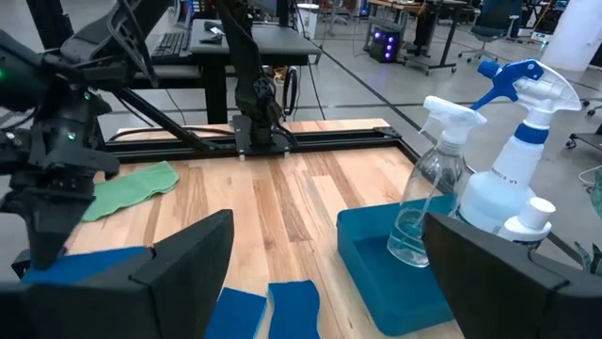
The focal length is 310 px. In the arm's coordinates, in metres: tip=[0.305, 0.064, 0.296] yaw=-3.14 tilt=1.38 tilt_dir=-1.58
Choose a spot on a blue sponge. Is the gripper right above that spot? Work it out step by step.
Blue sponge: at (295, 297)
Where the gripper would land: below the image
Error right in the image ~ -0.003 m
Error up in the image ~ 0.183 m
Image right, in the arm's axes = (cos(yaw), sin(yaw)) = (cos(-3.14), sin(-3.14)) = (-1.000, -0.002)
Image up, in the arm's axes = (-sin(yaw), cos(yaw)) = (0.002, -1.000)
Move = error right * image right + error up * image up = -0.003 * (-1.000, -0.002) + 0.183 * (0.002, -1.000) = (0.003, -0.183) m
Goal = tip + move = (0.305, 0.064) + (0.003, -0.183) = (0.308, -0.119) m
Length of the move = sqrt(0.003**2 + (-0.183)**2) = 0.183 m
Lined up (within 0.02 m)? 0.183 >= 0.02, so no
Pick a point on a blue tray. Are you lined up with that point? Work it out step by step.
Blue tray: at (402, 296)
Where the gripper would land: below the image
Error right in the image ~ 0.153 m
Error up in the image ~ 0.199 m
Image right, in the arm's axes = (cos(yaw), sin(yaw)) = (cos(-3.14), sin(-3.14)) = (-1.000, -0.002)
Image up, in the arm's axes = (-sin(yaw), cos(yaw)) = (0.002, -1.000)
Move = error right * image right + error up * image up = 0.153 * (-1.000, -0.002) + 0.199 * (0.002, -1.000) = (-0.153, -0.199) m
Goal = tip + move = (0.305, 0.064) + (-0.153, -0.199) = (0.152, -0.135) m
Length of the move = sqrt((-0.153)**2 + (-0.199)**2) = 0.251 m
Lined up (within 0.02 m)? 0.251 >= 0.02, so no
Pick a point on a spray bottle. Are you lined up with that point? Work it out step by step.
Spray bottle: at (499, 193)
Where the gripper would land: below the image
Error right in the image ~ 0.253 m
Error up in the image ~ 0.237 m
Image right, in the arm's axes = (cos(yaw), sin(yaw)) = (cos(-3.14), sin(-3.14)) = (-1.000, -0.002)
Image up, in the arm's axes = (-sin(yaw), cos(yaw)) = (0.002, -1.000)
Move = error right * image right + error up * image up = 0.253 * (-1.000, -0.002) + 0.237 * (0.002, -1.000) = (-0.253, -0.238) m
Goal = tip + move = (0.305, 0.064) + (-0.253, -0.238) = (0.052, -0.174) m
Length of the move = sqrt((-0.253)**2 + (-0.238)**2) = 0.347 m
Lined up (within 0.02 m)? 0.347 >= 0.02, so no
